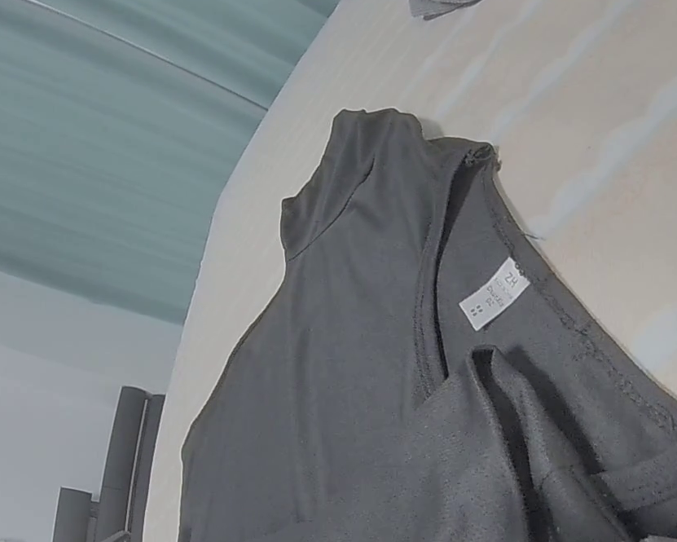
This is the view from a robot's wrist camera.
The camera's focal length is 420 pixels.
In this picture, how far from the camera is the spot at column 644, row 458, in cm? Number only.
8.9
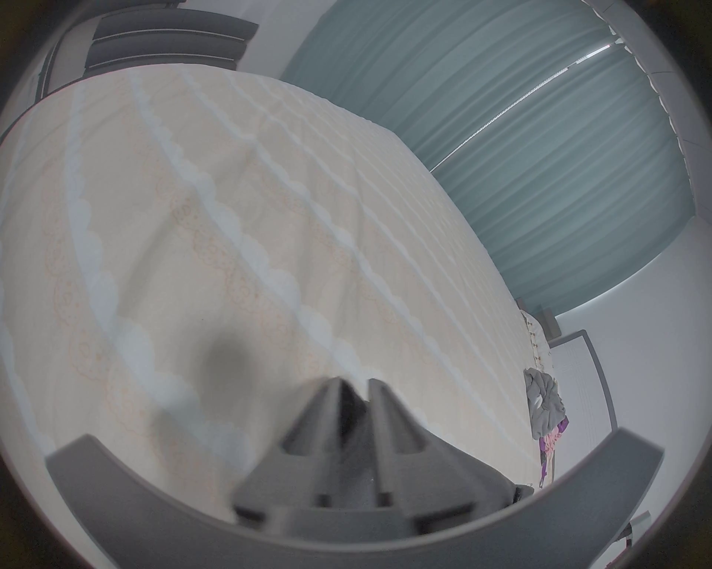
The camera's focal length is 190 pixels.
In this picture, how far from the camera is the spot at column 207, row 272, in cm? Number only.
8.3
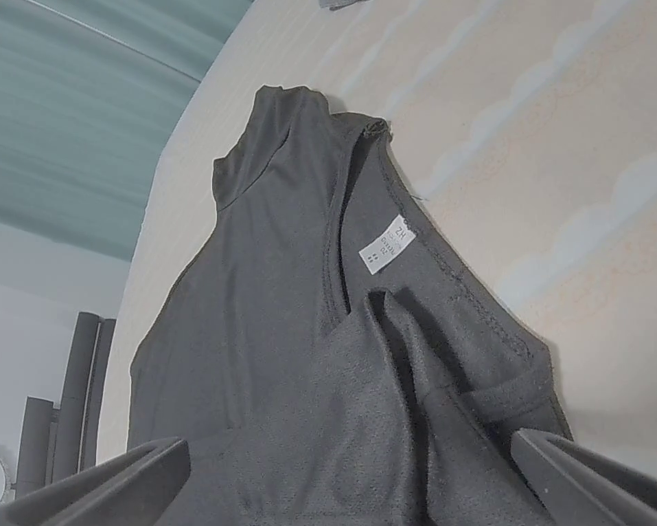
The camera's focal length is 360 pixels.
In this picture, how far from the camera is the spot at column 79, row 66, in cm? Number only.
135.7
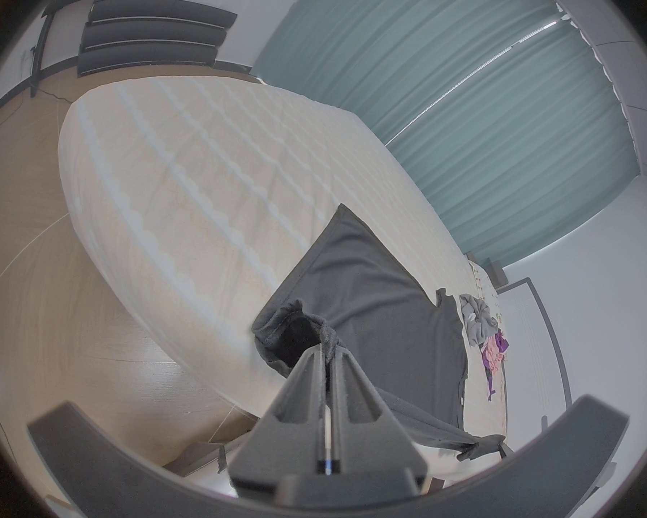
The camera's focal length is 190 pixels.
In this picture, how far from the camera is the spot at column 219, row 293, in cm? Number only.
16.8
